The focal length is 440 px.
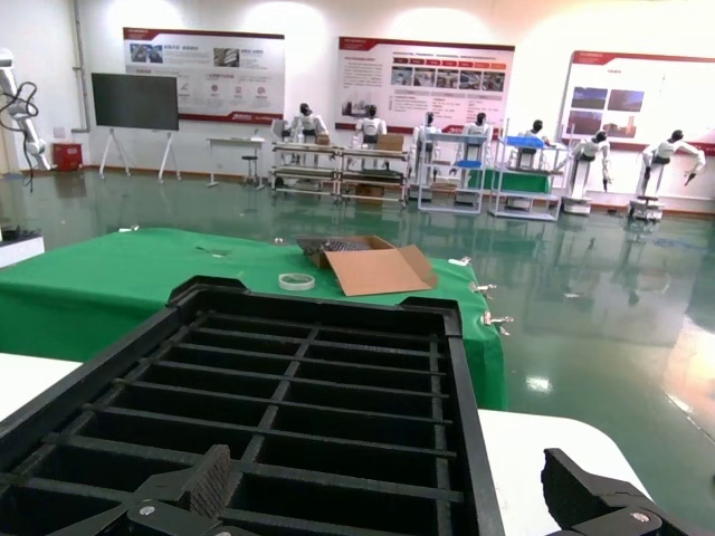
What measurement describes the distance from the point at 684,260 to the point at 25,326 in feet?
17.680

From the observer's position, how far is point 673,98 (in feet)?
18.333

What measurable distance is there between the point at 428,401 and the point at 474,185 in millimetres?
5588

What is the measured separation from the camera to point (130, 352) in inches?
16.08

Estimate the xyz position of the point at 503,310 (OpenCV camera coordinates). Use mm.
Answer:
(994, 278, 3034)

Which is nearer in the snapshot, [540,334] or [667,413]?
[667,413]

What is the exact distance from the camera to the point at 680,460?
1.729 meters

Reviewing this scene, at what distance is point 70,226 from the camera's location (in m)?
4.049

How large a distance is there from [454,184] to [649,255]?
240.1 cm

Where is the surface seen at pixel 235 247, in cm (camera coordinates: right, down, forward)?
(-32.4, -6.1, 113.8)

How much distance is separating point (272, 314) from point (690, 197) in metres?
7.233

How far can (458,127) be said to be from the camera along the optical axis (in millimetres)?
6106

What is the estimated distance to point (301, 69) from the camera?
6.165 meters

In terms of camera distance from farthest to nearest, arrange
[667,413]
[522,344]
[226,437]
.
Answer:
[522,344]
[667,413]
[226,437]

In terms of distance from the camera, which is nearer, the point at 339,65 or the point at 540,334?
the point at 540,334

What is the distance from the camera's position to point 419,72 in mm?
6000

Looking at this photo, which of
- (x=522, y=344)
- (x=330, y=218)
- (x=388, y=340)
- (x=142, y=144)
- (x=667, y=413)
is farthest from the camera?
(x=142, y=144)

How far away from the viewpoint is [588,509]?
118 mm

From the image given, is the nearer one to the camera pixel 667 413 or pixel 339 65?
pixel 667 413

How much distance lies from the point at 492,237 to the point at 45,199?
16.545ft

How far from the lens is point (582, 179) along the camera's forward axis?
18.820 ft

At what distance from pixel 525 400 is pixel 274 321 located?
73.93 inches

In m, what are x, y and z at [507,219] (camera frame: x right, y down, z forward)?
(1.902, -0.663, 5.627)
